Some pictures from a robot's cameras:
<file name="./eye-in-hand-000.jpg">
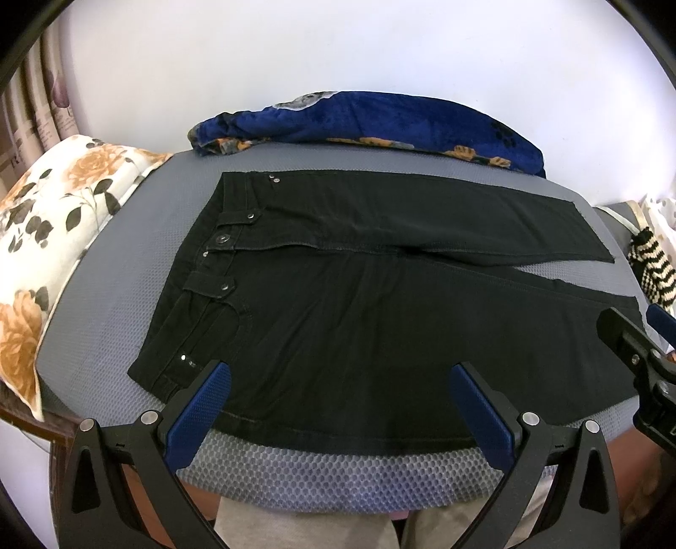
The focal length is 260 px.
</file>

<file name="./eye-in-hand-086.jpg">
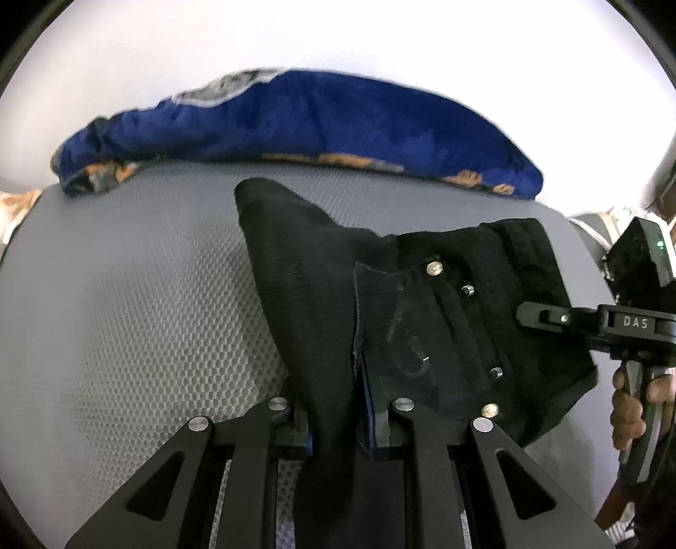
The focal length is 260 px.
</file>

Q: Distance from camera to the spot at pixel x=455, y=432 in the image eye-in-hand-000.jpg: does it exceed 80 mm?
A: Yes
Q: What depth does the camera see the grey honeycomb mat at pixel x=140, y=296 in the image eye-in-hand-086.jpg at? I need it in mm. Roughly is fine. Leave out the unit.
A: 160
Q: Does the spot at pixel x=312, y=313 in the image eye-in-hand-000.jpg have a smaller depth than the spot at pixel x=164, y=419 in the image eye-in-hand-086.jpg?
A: No
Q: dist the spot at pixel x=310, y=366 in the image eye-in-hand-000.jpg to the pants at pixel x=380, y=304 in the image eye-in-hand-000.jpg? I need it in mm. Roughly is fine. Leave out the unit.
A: 86
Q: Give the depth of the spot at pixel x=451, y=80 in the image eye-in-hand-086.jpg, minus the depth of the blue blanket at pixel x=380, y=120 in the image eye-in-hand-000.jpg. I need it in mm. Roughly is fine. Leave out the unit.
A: -106
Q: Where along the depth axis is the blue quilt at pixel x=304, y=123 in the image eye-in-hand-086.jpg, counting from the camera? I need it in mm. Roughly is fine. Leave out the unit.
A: 226
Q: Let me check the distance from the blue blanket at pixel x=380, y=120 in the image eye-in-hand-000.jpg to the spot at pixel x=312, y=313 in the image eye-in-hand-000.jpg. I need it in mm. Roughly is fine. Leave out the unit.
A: 355
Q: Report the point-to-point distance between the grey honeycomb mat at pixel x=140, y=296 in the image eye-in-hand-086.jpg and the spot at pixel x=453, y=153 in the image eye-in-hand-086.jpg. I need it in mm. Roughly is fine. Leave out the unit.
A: 372
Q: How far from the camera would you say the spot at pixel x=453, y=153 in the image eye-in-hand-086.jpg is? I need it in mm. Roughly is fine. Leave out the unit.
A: 283
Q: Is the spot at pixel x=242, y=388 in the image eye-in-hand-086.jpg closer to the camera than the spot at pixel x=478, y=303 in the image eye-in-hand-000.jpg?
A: Yes
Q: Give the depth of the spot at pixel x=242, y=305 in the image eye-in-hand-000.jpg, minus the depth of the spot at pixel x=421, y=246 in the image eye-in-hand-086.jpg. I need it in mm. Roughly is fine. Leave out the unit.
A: 67
